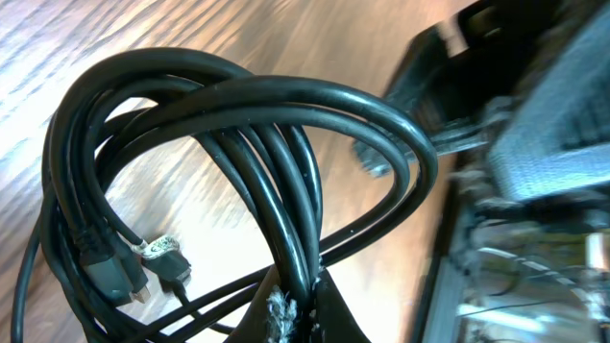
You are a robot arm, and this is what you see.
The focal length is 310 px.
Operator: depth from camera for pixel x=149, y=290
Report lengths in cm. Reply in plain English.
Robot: From the viewpoint of this photo, pixel x=149, y=290 is 17.6 cm away.
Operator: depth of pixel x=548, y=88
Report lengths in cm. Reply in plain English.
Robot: The camera sees pixel x=548, y=88 at a depth of 7.2 cm.
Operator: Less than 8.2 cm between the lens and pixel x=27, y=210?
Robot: No.
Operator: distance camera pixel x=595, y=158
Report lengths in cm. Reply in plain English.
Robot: The depth of pixel x=595, y=158 is 7.5 cm.
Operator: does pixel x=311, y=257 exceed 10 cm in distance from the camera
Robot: No.
